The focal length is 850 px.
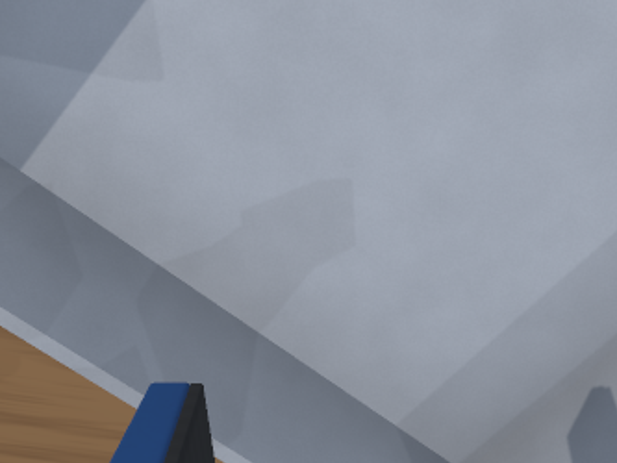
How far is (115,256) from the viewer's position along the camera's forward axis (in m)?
0.26

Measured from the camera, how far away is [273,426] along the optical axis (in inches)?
9.90

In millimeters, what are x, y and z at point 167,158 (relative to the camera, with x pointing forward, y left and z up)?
(253, 40, 21)

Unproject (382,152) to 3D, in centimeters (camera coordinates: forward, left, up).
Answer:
(24.4, -2.1, 2.3)

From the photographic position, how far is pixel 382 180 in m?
0.25

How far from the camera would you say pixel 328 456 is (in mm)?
258

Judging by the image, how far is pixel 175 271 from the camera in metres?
0.27

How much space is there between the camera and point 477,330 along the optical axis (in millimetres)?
269

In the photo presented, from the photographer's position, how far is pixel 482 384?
0.917 ft

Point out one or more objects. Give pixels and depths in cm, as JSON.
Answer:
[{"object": "bin", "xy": [423, 152], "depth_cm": 24.2}]

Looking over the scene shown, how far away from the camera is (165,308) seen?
0.26 m
